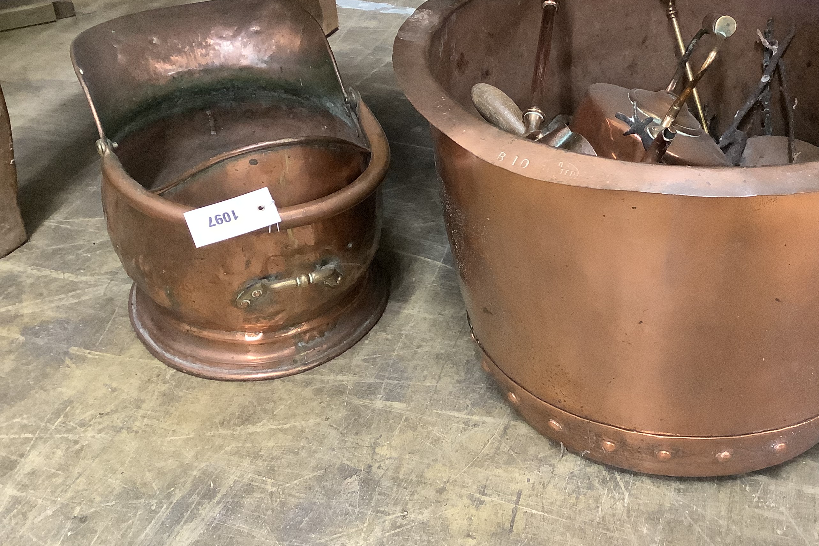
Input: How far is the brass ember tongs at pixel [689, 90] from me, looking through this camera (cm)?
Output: 112.0 cm
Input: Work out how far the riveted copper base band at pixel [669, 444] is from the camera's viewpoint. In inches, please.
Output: 45.2 in
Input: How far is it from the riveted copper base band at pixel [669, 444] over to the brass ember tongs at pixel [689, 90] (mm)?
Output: 360 mm
